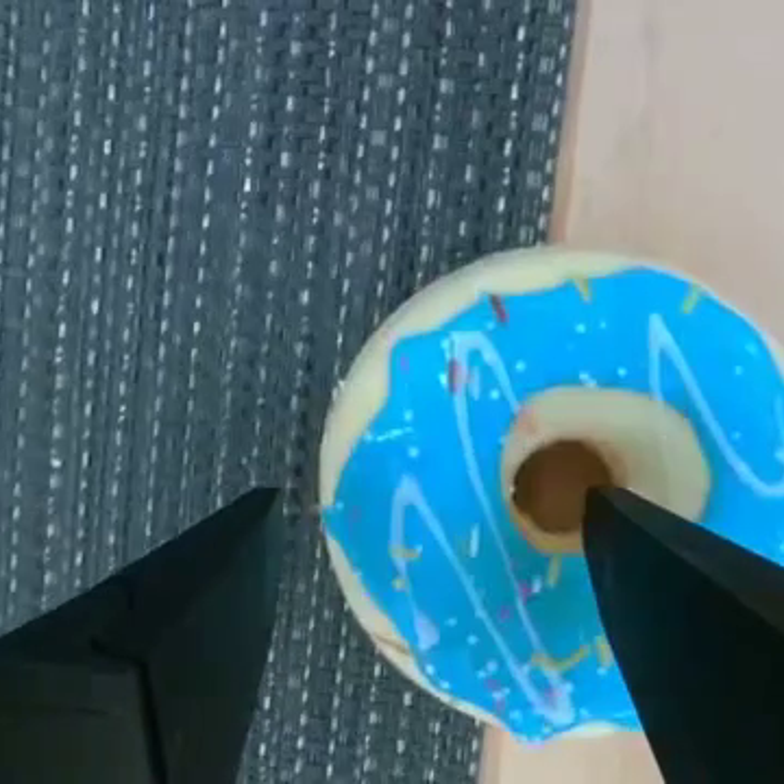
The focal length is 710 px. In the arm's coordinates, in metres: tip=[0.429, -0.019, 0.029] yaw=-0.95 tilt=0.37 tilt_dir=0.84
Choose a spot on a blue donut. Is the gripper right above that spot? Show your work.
Blue donut: at (484, 599)
Spot straight below the gripper: (440, 523)
Gap right in the image ≈ 0.006 m
Gap up in the image ≈ -0.012 m
Image right, in the arm's axes = (cos(yaw), sin(yaw)) = (cos(-0.95), sin(-0.95)) = (0.582, -0.813)
Image up, in the arm's axes = (-sin(yaw), cos(yaw)) = (0.813, 0.582)
Move = gap right × image right + gap up × image up = 0.006 × (0.582, -0.813) + (-0.012) × (0.813, 0.582) = (-0.006, -0.012) m
Target = tip + move = (0.429, -0.019) + (-0.006, -0.012) = (0.423, -0.031) m
Length of the move = √((-0.006)² + (-0.012)²) = 0.013 m
Lined up (within 0.02 m)? 0.013 < 0.02, so yes
